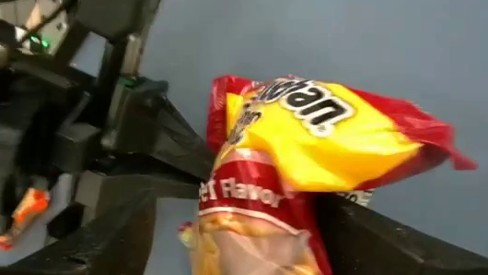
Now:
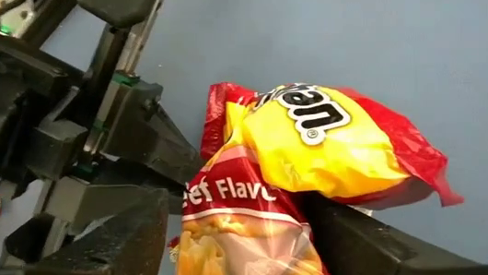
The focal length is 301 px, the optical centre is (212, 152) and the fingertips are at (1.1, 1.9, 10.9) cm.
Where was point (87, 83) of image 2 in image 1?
[96, 89]
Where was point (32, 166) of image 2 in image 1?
[58, 164]
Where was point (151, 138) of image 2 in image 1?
[154, 133]
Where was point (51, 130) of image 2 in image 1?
[68, 133]
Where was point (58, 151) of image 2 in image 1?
[75, 151]
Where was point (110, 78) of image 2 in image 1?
[115, 83]
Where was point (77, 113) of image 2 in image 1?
[91, 115]
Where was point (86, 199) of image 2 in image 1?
[103, 189]
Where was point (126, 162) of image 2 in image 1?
[137, 158]
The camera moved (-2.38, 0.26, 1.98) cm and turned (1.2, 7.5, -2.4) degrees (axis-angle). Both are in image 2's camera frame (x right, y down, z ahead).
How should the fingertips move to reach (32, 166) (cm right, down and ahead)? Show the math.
Same point in image 1: (58, 164)
Lens distortion: small
Without the rotation = (58, 164) rotated by (-1.2, -7.5, 2.4) degrees = (4, 164)
Parallax in x = 4 - 32 = -28 px
Pixels from centre = 4 - 212 = -208 px
Depth = (focal length * move right - pixels from centre * move ahead) / parallax = (301 * (-2.38) - (-208) * 1.98) / (-28) = (-716.38 - (-411.84)) / (-28) = -304.54 / (-28) = 10.9 cm
Right of the camera = (x - centre x) * depth / focal length = (32 - 212) * 10.9 / 301 = -6.5 cm
Down from the camera = (y - centre y) * depth / focal length = (166 - 152) * 10.9 / 301 = 0.5 cm
Offset = (right, down, depth) - fingertips = (-6.5, 0.5, 10.9) - (1.1, 1.9, 10.9) = (-7.6, -1.4, 0.0) cm
Between the fingers? no
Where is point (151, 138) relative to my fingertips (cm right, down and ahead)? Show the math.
Same point in image 1: (154, 133)
Lens distortion: small
Without the rotation = (154, 133) rotated by (-1.2, -7.5, 2.4) degrees = (113, 135)
Parallax in x = 113 - 151 = -38 px
Pixels from centre = 113 - 212 = -99 px
Depth = (focal length * move right - pixels from centre * move ahead) / parallax = (301 * (-2.38) - (-99) * 1.98) / (-38) = (-716.38 - (-196.02)) / (-38) = -520.36 / (-38) = 13.7 cm
Right of the camera = (x - centre x) * depth / focal length = (151 - 212) * 13.7 / 301 = -2.8 cm
Down from the camera = (y - centre y) * depth / focal length = (138 - 152) * 13.7 / 301 = -0.6 cm
Offset = (right, down, depth) - fingertips = (-2.8, -0.6, 13.7) - (1.1, 1.9, 10.9) = (-3.9, -2.5, 2.8) cm
Between the fingers? no
